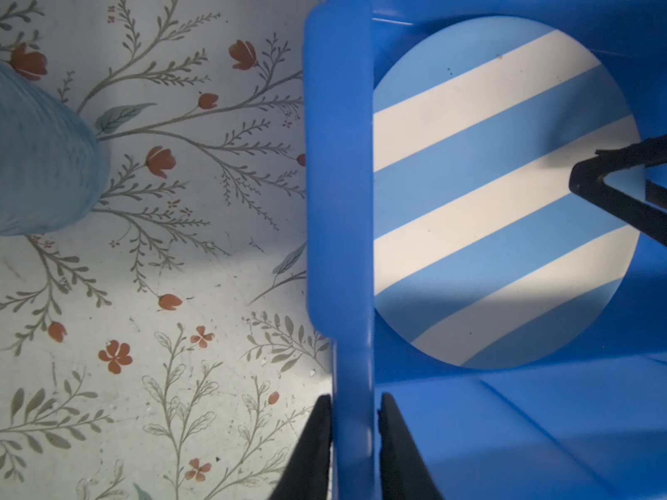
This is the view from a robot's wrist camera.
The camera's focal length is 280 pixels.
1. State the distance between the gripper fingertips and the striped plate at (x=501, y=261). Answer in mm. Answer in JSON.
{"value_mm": 142}
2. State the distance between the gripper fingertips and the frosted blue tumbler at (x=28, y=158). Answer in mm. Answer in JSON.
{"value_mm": 151}
